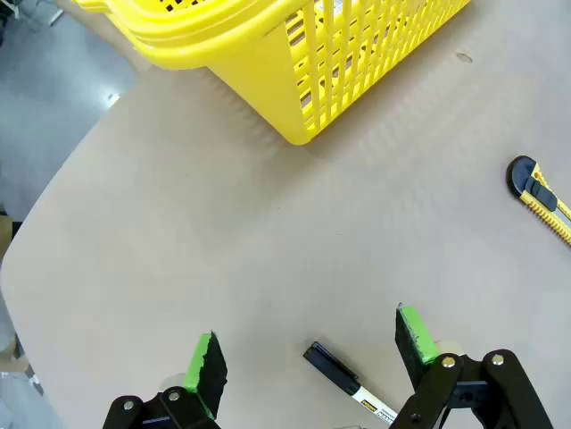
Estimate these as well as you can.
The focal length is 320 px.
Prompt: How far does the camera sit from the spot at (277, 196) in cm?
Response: 25.8 cm

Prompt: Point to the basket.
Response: (294, 54)

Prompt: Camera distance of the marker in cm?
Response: 21.6 cm

